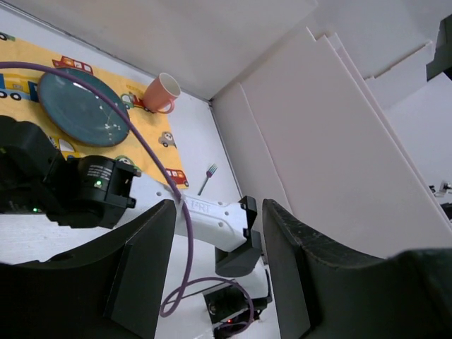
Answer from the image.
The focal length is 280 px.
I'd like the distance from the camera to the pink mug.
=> It's roughly 79.0 centimetres from the lens.
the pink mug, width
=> Around 9.0 centimetres, I'd say.
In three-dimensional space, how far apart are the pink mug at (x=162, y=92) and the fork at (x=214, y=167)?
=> Estimated: 31.2 centimetres.
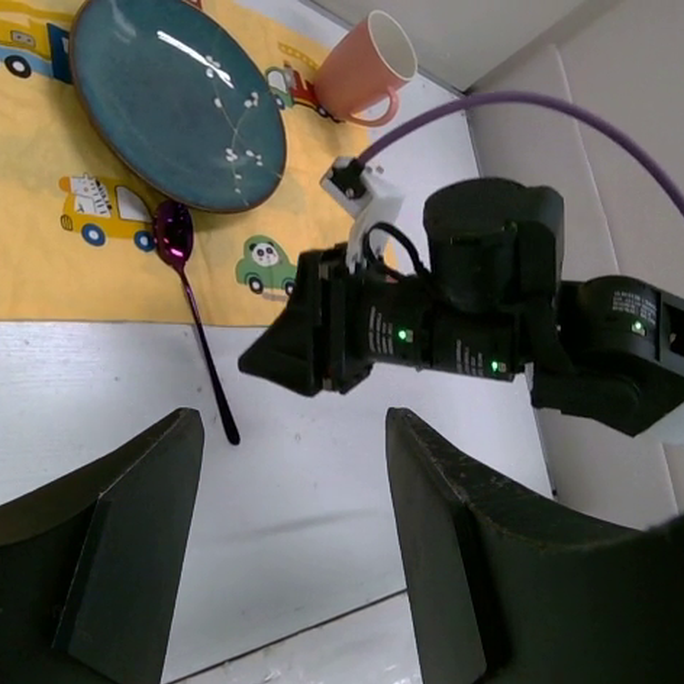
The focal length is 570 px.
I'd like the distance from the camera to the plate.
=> It's roughly 51.3 centimetres from the lens.
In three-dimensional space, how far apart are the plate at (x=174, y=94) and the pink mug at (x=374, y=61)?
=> Estimated: 22.4 centimetres.
